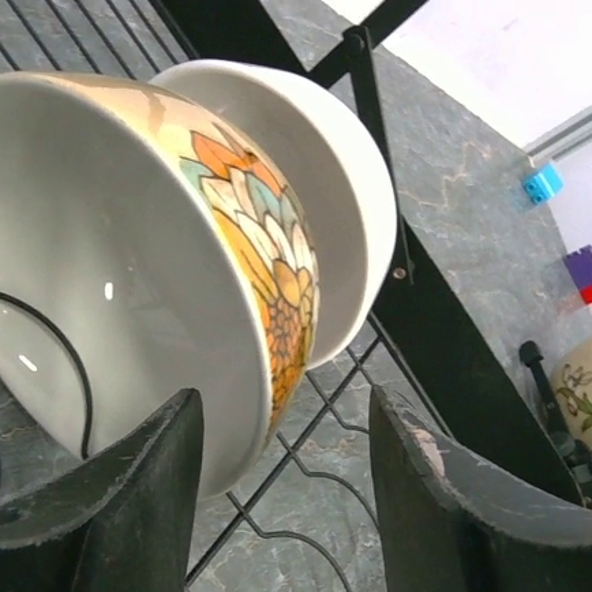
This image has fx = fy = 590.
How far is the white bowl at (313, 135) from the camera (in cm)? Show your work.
Real size ≈ 8.3 cm
Opposite edges: (236, 63), (371, 305)
Size in the image = √((371 - 236)² + (305 - 63)²) = 277 px
Distance = focal length · real size / size in the image = 590 · 8.3 / 277 = 17.7 cm
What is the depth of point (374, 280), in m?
0.18
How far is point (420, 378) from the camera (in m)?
0.32
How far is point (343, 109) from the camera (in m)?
0.19
